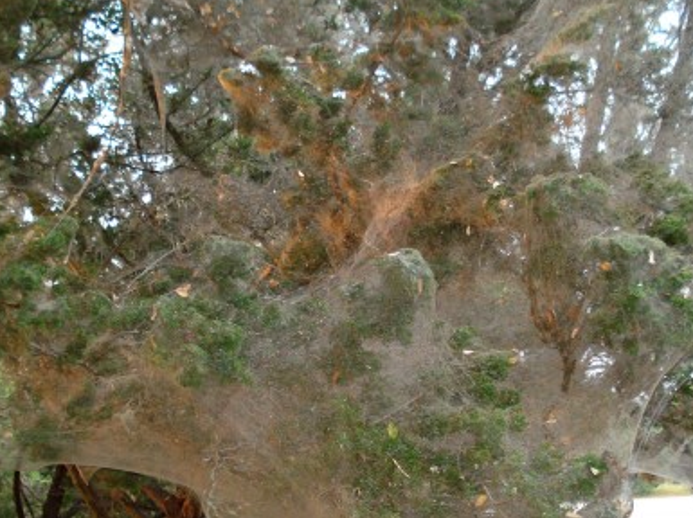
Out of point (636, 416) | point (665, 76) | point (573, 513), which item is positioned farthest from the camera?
point (665, 76)

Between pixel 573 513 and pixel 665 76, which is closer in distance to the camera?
pixel 573 513

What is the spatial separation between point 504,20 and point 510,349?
7.01ft

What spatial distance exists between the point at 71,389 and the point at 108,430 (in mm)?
402

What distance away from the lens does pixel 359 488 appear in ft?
12.8

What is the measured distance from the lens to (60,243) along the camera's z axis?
401cm

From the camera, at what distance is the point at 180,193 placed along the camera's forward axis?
5799 millimetres

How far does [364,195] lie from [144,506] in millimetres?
4929

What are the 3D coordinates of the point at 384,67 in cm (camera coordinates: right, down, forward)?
(19, -98, 512)

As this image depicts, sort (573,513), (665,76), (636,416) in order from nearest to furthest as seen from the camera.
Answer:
(573,513) < (636,416) < (665,76)

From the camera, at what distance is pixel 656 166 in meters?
5.01

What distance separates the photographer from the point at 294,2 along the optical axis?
5847mm

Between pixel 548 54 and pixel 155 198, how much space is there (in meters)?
2.47

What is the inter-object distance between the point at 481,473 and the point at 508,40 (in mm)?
2644

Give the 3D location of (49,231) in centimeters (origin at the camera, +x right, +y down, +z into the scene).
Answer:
(-124, -12, 411)

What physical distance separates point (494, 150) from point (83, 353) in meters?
2.27

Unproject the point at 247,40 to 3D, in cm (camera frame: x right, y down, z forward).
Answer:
(-58, -127, 577)

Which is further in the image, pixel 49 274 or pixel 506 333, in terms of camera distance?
pixel 506 333

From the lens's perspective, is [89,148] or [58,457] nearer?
[58,457]

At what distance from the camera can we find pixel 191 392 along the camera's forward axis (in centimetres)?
418

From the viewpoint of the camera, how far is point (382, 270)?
13.0ft

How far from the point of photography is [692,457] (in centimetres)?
543

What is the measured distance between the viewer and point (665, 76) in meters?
5.50
